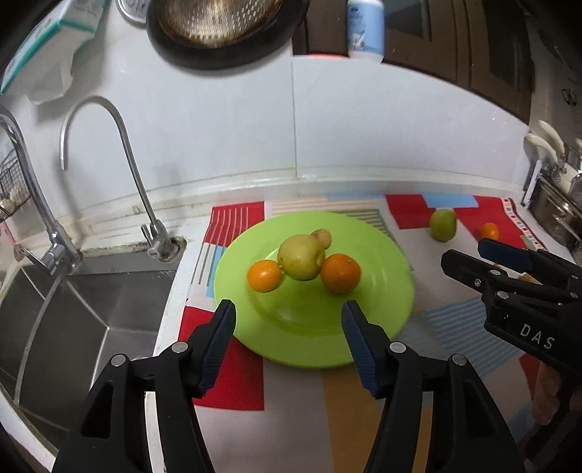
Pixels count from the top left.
[INFO] the spot at [284, 193] camera range (mm): 364
[INFO] measured depth of the spot at [421, 283] (mm): 235
[INFO] the spot at [288, 277] depth estimate (mm): 250
[INFO] the spot at [267, 189] depth from viewpoint (mm): 358
[INFO] camera-to-spot at [166, 182] distance (mm): 344
[INFO] measured depth of the spot at [409, 85] (mm): 256
[INFO] the spot at [161, 257] distance to camera (mm): 314
